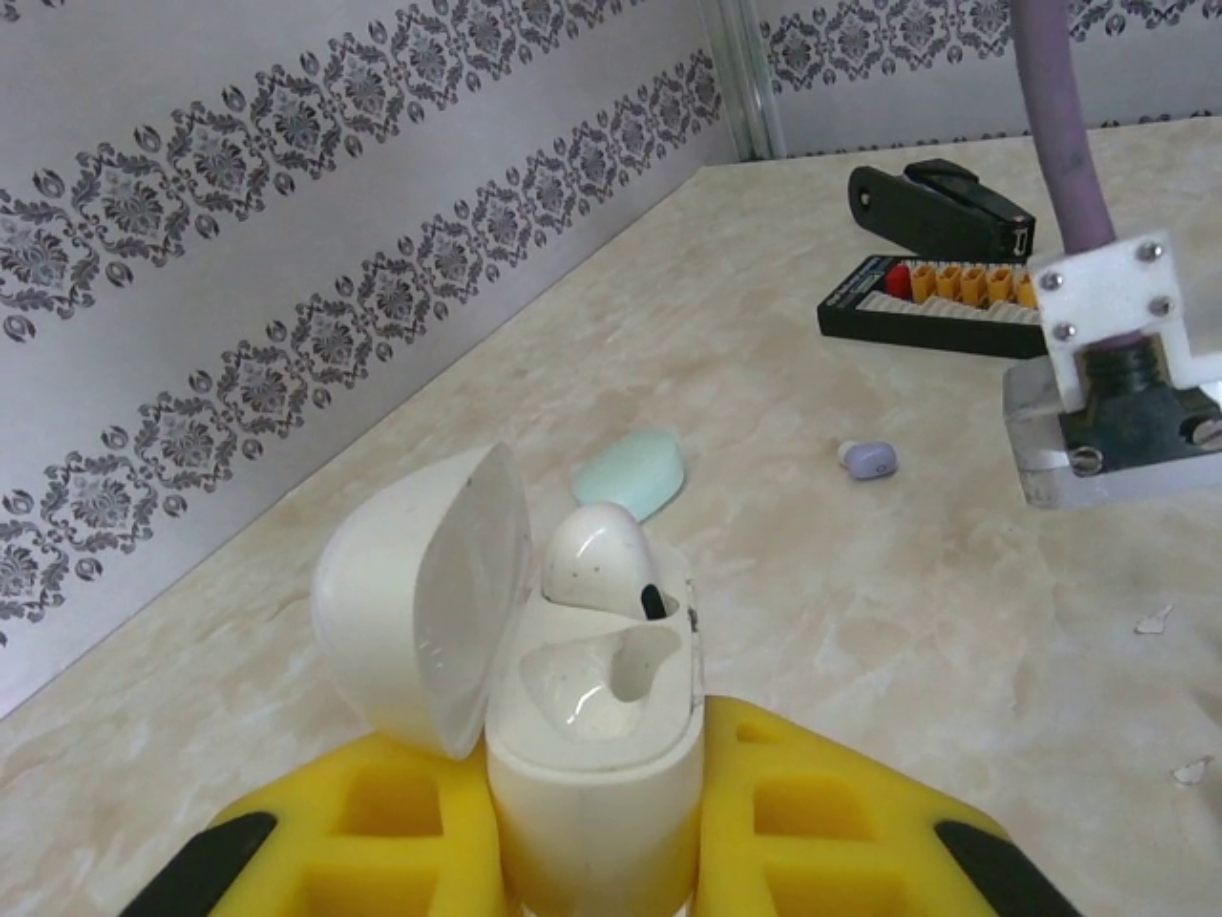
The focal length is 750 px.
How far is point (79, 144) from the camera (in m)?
0.416
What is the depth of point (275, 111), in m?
0.485
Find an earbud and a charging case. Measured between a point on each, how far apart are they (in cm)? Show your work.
Earbud: pixel (600, 568), depth ≈ 8.5 cm
Charging case: pixel (443, 644), depth ≈ 6.8 cm
Difference across the image ≈ 1.5 cm
Depth difference = 8.5 − 6.8 = 1.7 cm
Straight-line distance = √(difference across the image² + depth difference²) = √(1.5² + 1.7²) = 2.3 cm
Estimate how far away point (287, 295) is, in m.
0.512
